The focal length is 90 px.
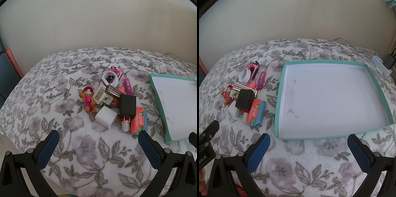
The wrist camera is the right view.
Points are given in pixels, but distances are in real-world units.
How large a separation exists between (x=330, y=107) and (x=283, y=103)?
0.392 feet

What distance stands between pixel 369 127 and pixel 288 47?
0.453 m

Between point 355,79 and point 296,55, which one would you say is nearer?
point 355,79

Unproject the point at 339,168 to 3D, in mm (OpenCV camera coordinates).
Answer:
(82, 143, 137)

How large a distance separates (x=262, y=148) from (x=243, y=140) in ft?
0.540

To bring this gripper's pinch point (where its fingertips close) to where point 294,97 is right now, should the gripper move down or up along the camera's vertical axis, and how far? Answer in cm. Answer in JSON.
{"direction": "up", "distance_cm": 5.0}

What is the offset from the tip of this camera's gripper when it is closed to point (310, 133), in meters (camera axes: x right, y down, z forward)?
(0.012, 0.026, 0.064)

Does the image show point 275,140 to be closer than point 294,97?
Yes

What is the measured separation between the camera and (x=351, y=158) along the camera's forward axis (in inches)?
5.64

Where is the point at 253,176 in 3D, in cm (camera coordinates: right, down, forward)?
(-11.0, 17.5, 14.1)

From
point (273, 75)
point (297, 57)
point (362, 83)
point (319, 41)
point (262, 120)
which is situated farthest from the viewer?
point (319, 41)

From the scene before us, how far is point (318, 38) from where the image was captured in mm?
464

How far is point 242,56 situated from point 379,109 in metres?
0.691

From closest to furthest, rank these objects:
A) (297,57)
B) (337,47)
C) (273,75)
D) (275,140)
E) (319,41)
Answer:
(275,140)
(273,75)
(297,57)
(337,47)
(319,41)

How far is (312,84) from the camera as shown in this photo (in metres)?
0.259

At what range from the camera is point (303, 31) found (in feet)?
1.476

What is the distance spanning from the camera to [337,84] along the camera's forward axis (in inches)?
9.84

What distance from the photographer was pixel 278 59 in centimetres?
35.8

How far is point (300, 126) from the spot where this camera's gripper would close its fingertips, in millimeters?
77

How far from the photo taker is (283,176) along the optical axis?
0.465 feet

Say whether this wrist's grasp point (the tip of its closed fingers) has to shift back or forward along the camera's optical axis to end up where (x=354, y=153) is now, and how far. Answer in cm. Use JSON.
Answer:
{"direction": "back", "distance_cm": 5.3}

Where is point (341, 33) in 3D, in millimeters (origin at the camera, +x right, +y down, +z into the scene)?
(237, -383, 396)

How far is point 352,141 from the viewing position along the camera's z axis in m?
0.081

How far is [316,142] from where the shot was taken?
178 millimetres

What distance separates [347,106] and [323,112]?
0.066 metres

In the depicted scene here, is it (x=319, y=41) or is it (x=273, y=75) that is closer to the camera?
(x=273, y=75)

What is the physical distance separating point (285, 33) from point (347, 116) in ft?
1.869
